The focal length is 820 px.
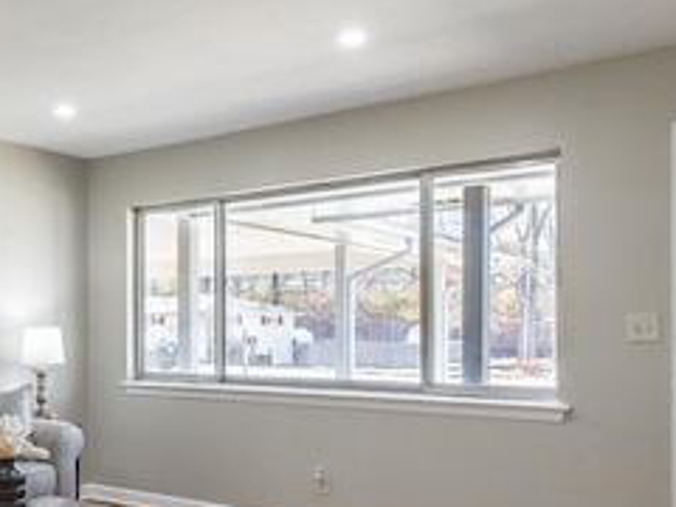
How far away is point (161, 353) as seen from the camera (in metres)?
5.27

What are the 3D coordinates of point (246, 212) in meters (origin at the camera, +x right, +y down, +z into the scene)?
(-0.59, -0.25, 5.08)

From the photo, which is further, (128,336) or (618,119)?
(128,336)

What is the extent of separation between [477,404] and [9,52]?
2695 mm

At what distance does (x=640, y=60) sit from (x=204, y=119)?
210 cm

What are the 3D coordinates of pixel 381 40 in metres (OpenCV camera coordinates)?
(0.14, -0.85, 3.55)

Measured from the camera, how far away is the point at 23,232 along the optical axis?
4931mm

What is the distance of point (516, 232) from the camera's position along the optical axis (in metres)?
4.28

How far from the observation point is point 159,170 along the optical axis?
5207mm

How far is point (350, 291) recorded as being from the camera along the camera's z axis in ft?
15.5

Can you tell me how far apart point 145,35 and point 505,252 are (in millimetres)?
2055

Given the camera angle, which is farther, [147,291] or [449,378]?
[147,291]

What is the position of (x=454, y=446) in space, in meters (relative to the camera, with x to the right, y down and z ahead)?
(0.54, 0.96, 4.20)

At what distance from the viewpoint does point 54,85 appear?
12.5ft

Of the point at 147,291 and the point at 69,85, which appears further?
the point at 147,291

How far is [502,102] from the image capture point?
4.25 meters

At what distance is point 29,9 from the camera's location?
2.91 metres

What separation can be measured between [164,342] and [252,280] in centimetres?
76

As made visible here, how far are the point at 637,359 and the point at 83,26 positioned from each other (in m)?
2.72

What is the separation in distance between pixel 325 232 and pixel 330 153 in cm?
45

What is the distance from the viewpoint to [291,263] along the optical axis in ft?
16.2
